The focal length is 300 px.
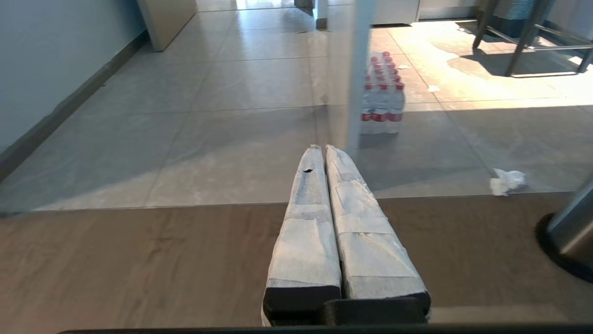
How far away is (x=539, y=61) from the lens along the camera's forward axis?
175.5cm

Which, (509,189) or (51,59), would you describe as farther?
(51,59)

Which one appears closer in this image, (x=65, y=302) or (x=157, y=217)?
(x=65, y=302)

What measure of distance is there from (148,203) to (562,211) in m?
1.244

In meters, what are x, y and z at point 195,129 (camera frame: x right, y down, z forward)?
(-0.450, -0.195, 1.356)

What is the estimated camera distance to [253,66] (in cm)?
186.0

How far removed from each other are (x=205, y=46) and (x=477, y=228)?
2029 millimetres

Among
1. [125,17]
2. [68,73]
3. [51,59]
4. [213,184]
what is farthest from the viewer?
[125,17]

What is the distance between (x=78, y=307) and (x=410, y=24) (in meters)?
2.594

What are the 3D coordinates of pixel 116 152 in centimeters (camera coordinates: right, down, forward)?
(-74.5, -8.2, 124.7)

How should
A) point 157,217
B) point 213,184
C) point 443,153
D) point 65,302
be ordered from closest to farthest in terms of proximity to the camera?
point 65,302
point 157,217
point 213,184
point 443,153

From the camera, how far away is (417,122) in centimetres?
132.5

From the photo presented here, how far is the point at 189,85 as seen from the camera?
1694 mm

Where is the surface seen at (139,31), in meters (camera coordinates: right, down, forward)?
(-1.142, -1.032, 2.195)

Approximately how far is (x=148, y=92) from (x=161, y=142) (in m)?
0.531

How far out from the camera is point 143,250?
89.0cm

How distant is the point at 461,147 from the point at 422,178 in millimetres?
265

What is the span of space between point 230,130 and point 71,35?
40.11 inches

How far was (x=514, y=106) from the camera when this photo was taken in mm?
1399

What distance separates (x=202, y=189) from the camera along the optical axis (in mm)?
1068

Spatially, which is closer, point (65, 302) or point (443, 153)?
point (65, 302)

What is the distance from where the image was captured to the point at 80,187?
1102 millimetres

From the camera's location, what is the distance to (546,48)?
183.6 centimetres
